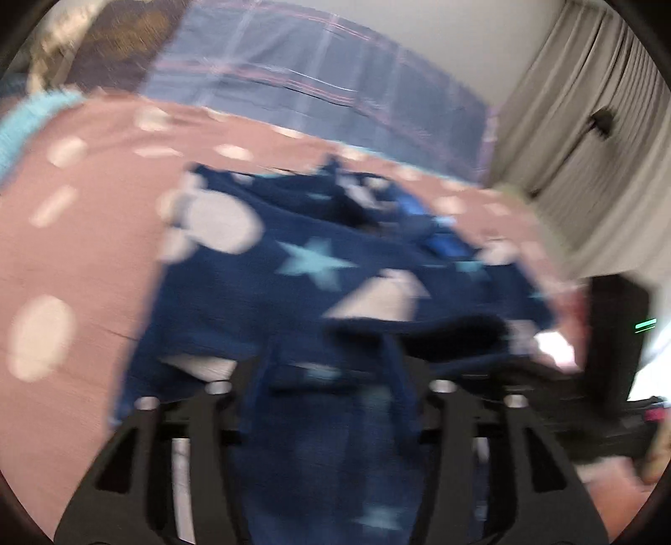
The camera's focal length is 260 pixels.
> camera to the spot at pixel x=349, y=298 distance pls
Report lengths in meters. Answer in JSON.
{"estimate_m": 0.175}
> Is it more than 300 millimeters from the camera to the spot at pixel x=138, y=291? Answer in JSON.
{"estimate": false}
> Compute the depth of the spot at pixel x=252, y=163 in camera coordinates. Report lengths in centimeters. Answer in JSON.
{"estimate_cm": 44.7}
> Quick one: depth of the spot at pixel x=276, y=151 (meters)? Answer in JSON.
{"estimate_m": 0.511}
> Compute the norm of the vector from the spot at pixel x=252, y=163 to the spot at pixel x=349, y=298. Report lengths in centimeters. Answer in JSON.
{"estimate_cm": 39.0}
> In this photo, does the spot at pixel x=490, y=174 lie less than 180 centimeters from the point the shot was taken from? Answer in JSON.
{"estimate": true}
